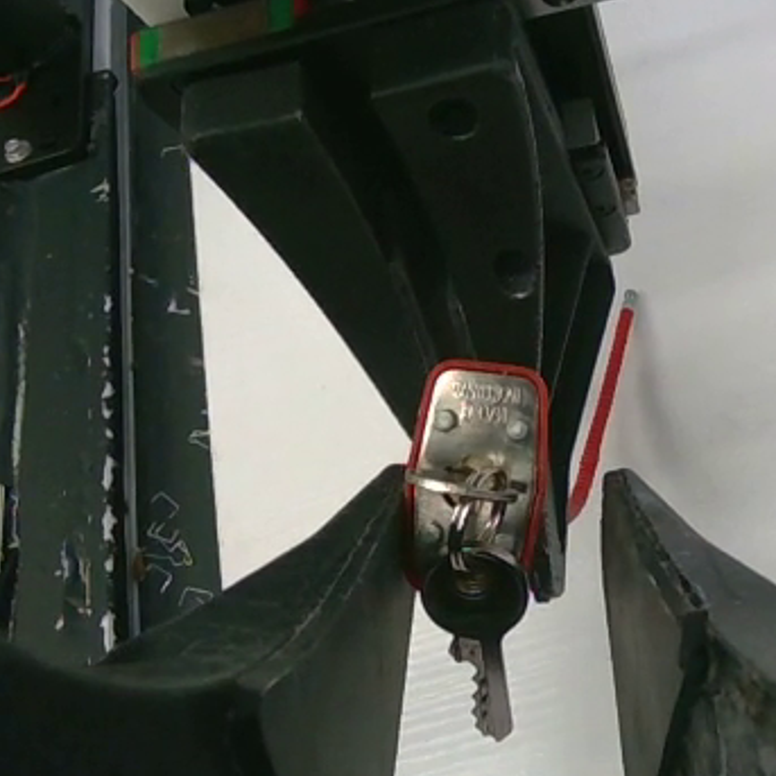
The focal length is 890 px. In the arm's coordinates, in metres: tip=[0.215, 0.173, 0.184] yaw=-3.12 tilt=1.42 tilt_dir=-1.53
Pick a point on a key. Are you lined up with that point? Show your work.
Key: pixel (485, 654)
Going straight down, the gripper lands at: (510, 491)
Error right in the image: about -0.005 m
Error up in the image: about -0.025 m
Image right, in the arm's axes = (cos(yaw), sin(yaw)) = (cos(-3.12), sin(-3.12)) = (-1.000, -0.022)
Image up, in the arm's axes = (-sin(yaw), cos(yaw)) = (0.022, -1.000)
Move = error right * image right + error up * image up = -0.005 * (-1.000, -0.022) + (-0.025) * (0.022, -1.000) = (0.004, 0.025) m
New position = tip + move = (0.215, 0.173) + (0.004, 0.025) = (0.219, 0.198) m
Length of the move = sqrt(0.004^2 + 0.025^2) = 0.025 m
Lined up (within 0.02 m)? 0.025 >= 0.02, so no
